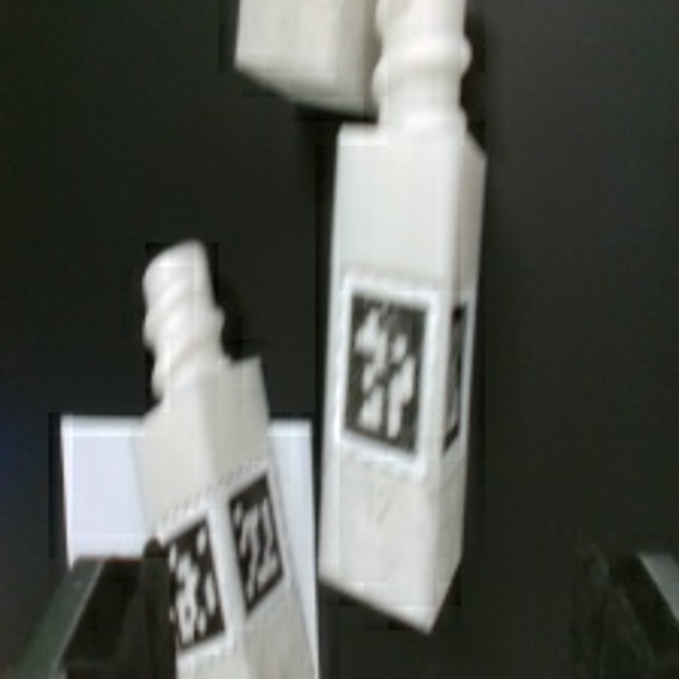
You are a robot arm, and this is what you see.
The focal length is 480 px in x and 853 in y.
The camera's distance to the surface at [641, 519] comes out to 4.6 in.
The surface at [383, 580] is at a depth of 4.6 in.
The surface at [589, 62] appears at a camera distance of 4.7 in.
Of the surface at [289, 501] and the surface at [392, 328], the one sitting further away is the surface at [289, 501].
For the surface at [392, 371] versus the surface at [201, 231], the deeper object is the surface at [201, 231].
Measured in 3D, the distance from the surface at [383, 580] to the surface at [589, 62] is 3.5 in.
